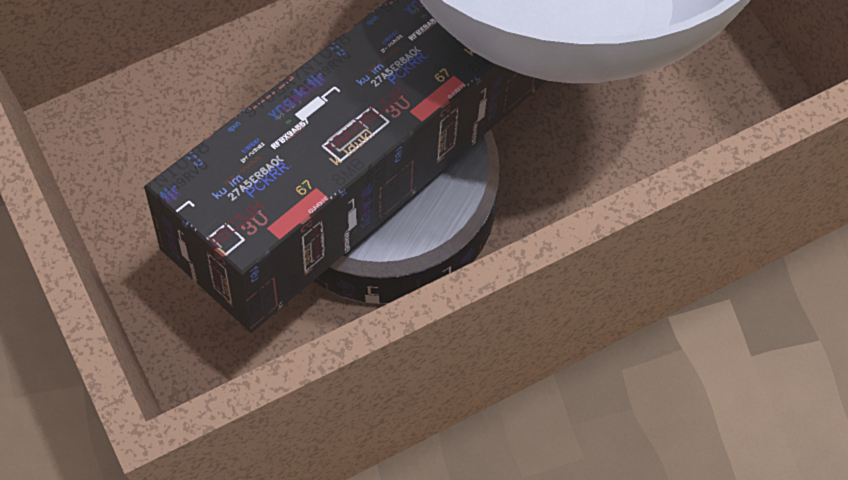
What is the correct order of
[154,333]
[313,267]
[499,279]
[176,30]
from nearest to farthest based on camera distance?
[499,279] → [313,267] → [154,333] → [176,30]

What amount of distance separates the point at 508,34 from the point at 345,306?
0.148 metres

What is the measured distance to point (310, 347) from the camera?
1.232 feet

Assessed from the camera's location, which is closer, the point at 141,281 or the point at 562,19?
the point at 562,19

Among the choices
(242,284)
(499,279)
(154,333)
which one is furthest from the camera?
(154,333)

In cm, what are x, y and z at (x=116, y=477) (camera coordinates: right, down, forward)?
(-10.9, 8.4, 48.3)

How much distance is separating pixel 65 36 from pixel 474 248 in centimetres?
17.2

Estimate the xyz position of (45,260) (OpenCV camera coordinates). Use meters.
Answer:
(-0.107, 0.006, 0.386)

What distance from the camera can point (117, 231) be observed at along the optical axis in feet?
1.697

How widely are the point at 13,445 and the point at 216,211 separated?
13.3cm

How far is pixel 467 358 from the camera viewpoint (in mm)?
426

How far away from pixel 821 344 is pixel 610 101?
123mm

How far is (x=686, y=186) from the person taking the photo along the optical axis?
395 mm

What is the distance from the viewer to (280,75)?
0.544 metres

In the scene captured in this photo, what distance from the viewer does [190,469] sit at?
1.266 ft

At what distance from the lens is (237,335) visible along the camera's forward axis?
0.501 meters

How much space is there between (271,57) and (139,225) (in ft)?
0.286

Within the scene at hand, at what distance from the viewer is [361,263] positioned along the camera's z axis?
47.5 cm

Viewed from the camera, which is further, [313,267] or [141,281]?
[141,281]

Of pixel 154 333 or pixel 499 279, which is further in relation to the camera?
pixel 154 333

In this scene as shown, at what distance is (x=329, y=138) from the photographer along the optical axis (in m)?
0.438

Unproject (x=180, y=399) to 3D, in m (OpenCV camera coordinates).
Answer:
(-0.087, 0.057, 0.491)

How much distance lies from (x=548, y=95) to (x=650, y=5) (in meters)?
0.086
